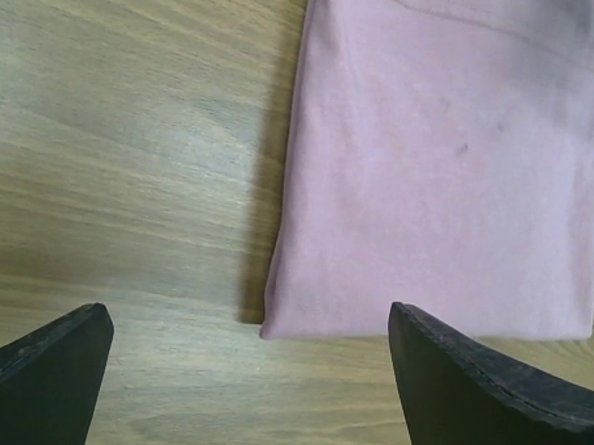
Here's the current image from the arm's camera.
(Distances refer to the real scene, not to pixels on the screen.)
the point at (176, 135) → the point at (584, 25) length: 274 millimeters
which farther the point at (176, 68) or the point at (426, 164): the point at (426, 164)
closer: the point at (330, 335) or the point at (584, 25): the point at (330, 335)
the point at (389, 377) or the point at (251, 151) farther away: the point at (389, 377)
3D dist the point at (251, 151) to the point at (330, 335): 91 millimeters
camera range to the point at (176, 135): 203 millimeters
